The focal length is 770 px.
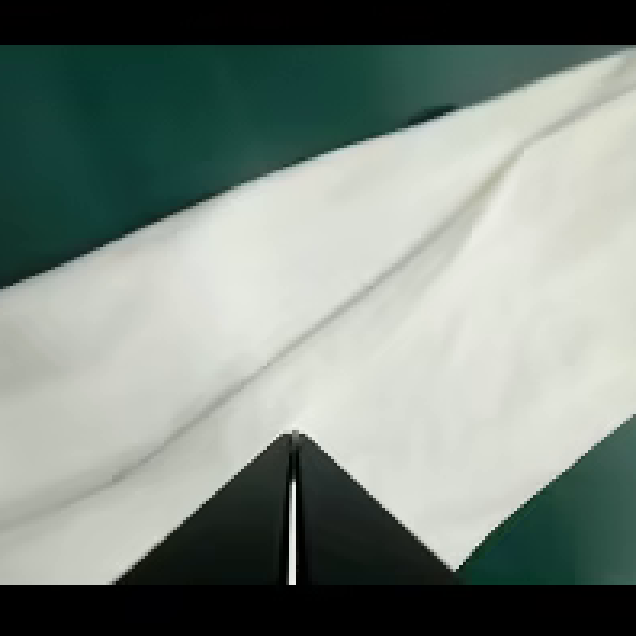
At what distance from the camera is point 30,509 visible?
21.9 cm

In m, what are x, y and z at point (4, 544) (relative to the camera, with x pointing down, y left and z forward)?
(0.063, 0.088, 0.213)

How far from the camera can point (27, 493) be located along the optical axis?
220 mm

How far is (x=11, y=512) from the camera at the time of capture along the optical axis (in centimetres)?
21.6

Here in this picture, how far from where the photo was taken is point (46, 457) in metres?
0.224

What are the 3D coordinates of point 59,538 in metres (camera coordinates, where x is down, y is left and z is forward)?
(0.064, 0.075, 0.220)

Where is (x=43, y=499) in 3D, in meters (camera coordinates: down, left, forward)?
(0.053, 0.080, 0.222)

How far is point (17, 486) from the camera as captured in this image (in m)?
0.218

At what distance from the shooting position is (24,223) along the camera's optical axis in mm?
225

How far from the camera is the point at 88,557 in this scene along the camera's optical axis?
224 mm

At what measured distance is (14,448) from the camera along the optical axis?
0.219m

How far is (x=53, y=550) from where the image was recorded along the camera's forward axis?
21.9 centimetres
